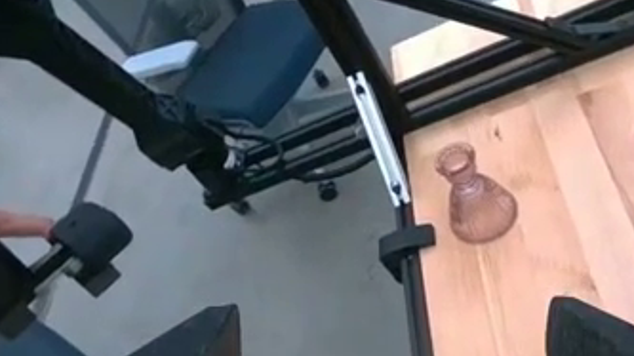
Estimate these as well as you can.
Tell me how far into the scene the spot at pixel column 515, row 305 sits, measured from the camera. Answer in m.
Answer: About 0.536 m from the camera.
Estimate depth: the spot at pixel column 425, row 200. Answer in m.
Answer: The depth is 0.672 m.
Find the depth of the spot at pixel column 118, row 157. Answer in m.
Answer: 2.884 m or so.
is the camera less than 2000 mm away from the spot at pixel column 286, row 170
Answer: Yes
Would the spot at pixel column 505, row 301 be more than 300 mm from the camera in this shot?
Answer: Yes
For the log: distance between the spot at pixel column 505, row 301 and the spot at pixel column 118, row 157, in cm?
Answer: Close to 258.5 cm.
